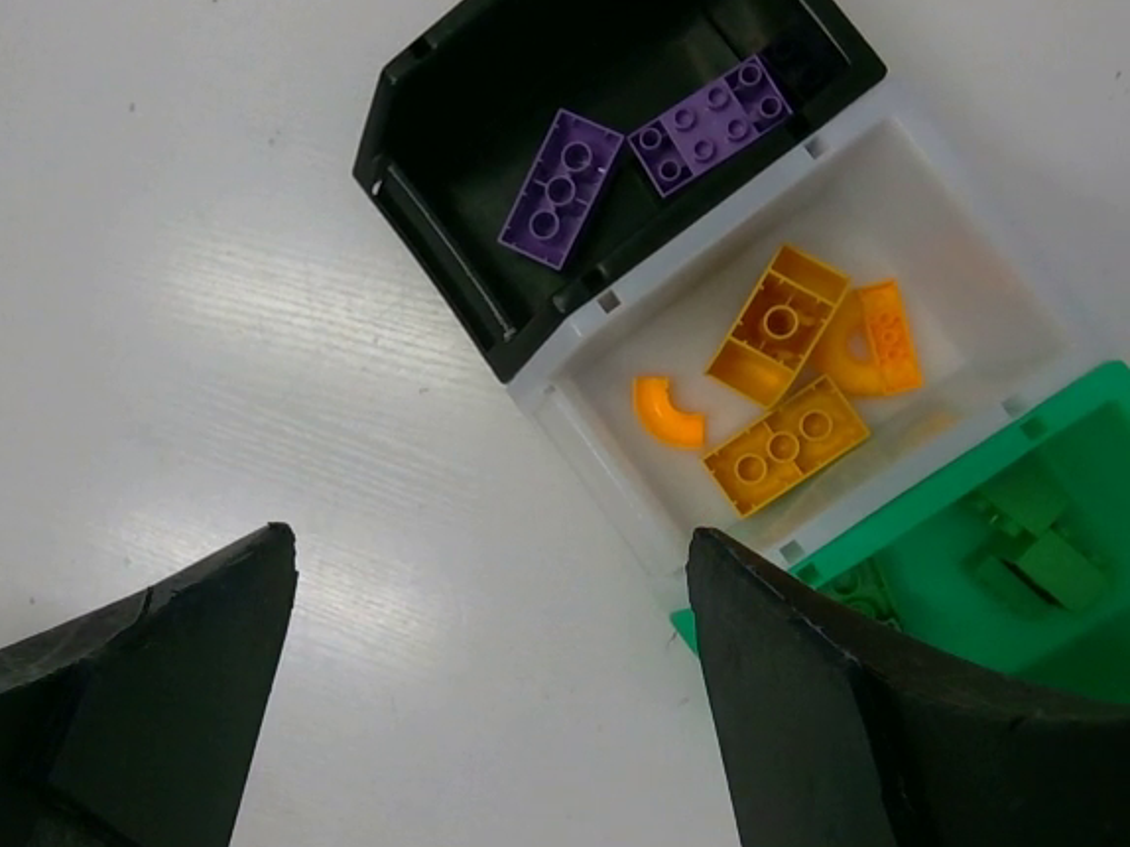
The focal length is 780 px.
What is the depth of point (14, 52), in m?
0.408
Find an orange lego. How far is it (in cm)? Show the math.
Position in the image: (817, 426)
Endpoints: (725, 489), (850, 402)
Size in the image = √((850 - 725)² + (489 - 402)²) = 152 px
True size ≈ 6.2 cm
Distance = focal length × true size / size in the image = 780 × 6.2 / 152 = 31.8 cm
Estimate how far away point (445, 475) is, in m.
0.375
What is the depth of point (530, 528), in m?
0.369
